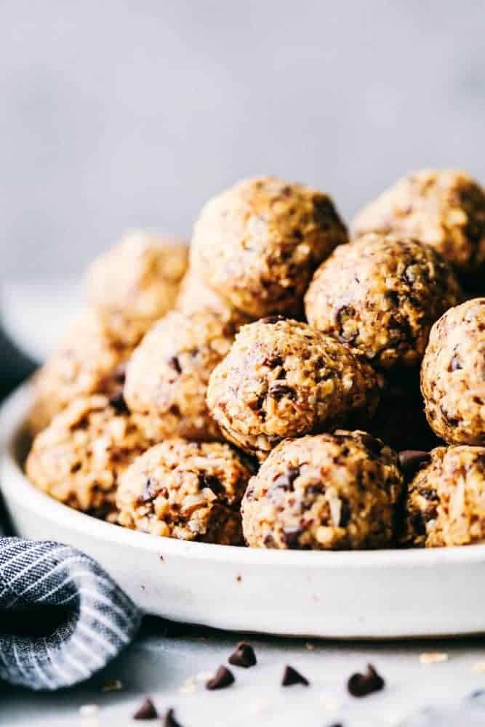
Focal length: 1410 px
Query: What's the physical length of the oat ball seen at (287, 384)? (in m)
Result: about 0.039 m
